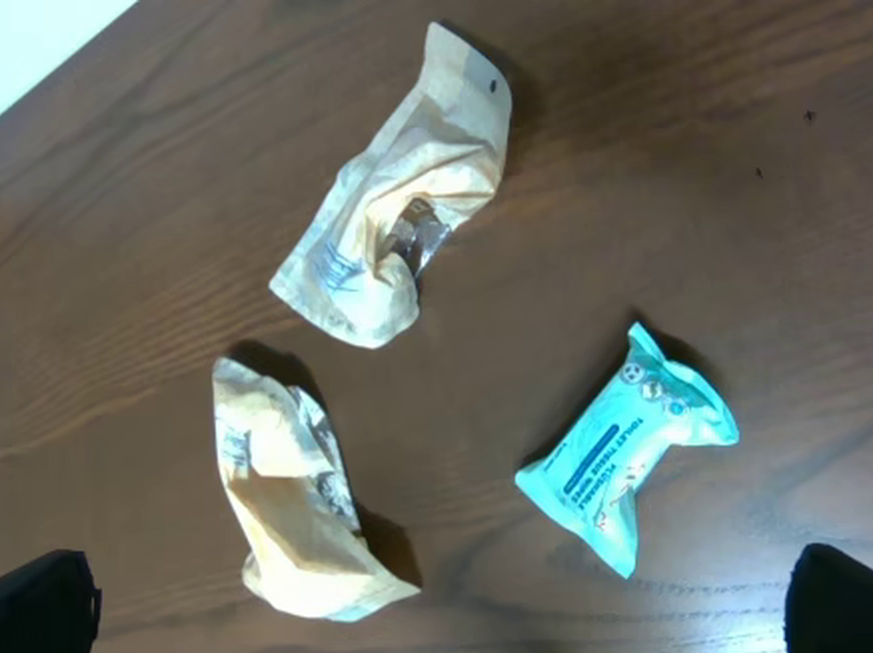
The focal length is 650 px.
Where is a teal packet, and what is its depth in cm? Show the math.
Location: (660, 408)
Endpoints: (567, 529), (693, 372)
Size in pixels = sqrt((693 - 567)^2 + (529 - 372)^2) = 201 px
Actual size ≈ 11.2 cm
Distance = focal length * actual size / size in pixels = 650 * 11.2 / 201 = 36.2 cm
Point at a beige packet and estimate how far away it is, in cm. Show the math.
Location: (428, 162)
Endpoints: (324, 330), (491, 64)
Size in pixels = sqrt((491 - 324)^2 + (330 - 64)^2) = 314 px
Actual size ≈ 20.6 cm
Distance = focal length * actual size / size in pixels = 650 * 20.6 / 314 = 42.6 cm
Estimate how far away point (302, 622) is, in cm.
49.3
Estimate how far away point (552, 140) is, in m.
0.422
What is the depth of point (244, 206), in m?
0.533
